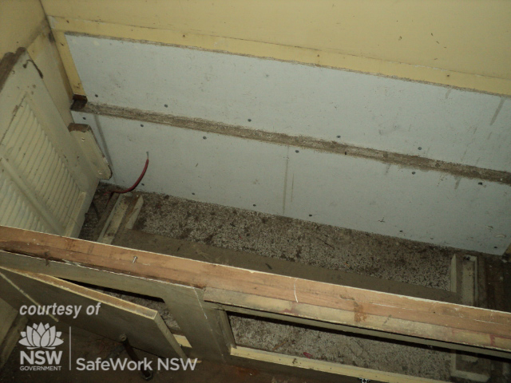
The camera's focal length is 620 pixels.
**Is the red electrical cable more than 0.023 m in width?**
No

